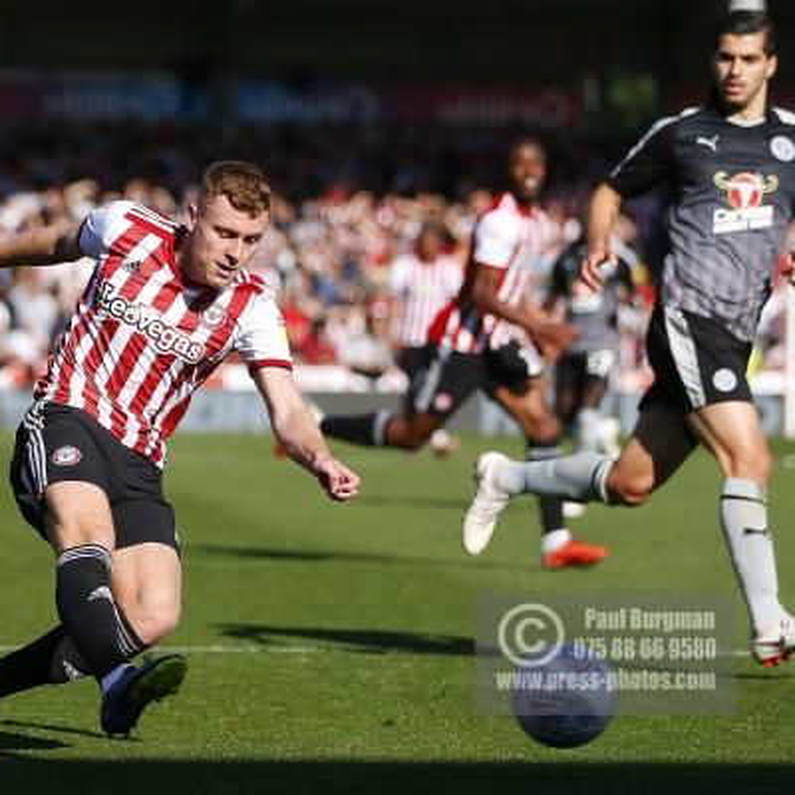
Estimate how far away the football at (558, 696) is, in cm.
1330.5
